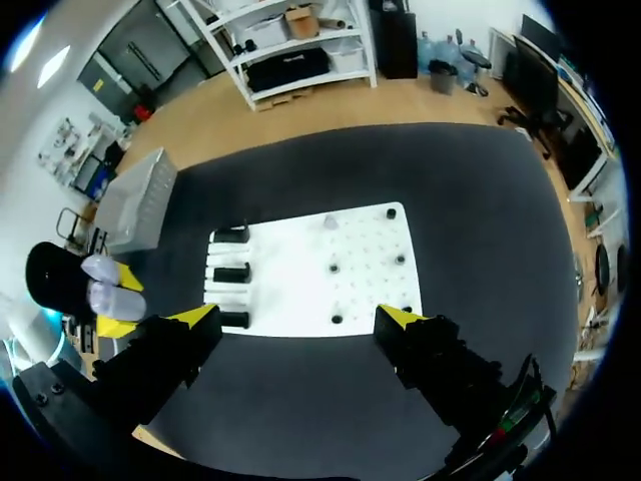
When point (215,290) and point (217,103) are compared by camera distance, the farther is point (217,103).
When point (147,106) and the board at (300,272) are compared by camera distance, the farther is point (147,106).
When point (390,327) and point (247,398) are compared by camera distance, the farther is point (247,398).
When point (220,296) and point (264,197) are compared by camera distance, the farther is point (264,197).
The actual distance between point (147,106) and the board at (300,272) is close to 5.010 metres.
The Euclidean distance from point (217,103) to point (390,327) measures 2.847 metres.
